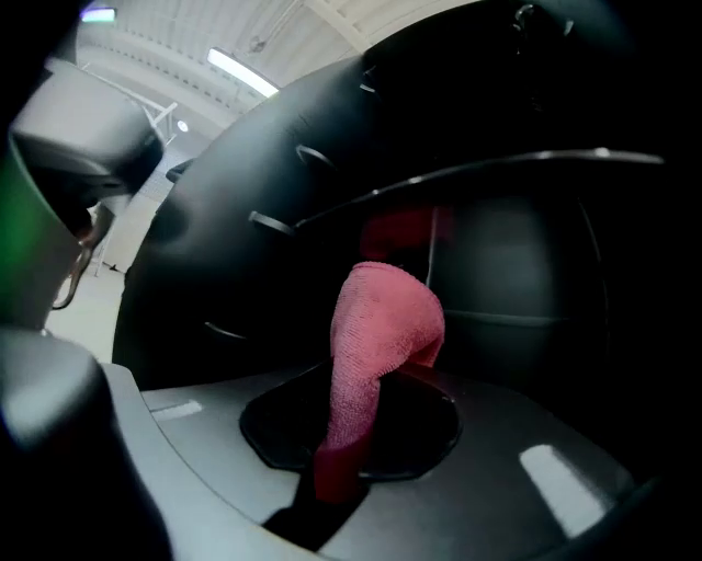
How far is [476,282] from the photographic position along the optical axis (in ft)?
0.735

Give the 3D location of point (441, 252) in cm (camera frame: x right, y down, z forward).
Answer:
(16.1, -4.8, 27.8)

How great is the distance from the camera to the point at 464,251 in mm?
251

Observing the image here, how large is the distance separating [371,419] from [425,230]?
0.987ft

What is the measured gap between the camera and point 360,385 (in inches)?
2.92

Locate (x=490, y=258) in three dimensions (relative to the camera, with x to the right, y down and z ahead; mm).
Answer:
(221, -33, 219)

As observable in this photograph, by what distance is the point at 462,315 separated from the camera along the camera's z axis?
22.3 centimetres

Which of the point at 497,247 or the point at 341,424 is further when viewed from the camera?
the point at 497,247

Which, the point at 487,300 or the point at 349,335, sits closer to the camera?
the point at 349,335

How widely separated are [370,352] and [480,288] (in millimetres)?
234

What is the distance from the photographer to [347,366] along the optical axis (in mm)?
78

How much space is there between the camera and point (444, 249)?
276mm

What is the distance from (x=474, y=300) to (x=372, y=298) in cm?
21.5

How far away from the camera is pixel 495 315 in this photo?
19.2cm

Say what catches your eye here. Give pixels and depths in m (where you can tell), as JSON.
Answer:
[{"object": "shelf", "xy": [494, 170]}, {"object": "pink cloth", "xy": [378, 330], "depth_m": 0.082}]

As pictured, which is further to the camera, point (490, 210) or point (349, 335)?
point (490, 210)

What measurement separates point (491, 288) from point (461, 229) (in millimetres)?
122

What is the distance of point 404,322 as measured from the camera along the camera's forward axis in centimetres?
8.6
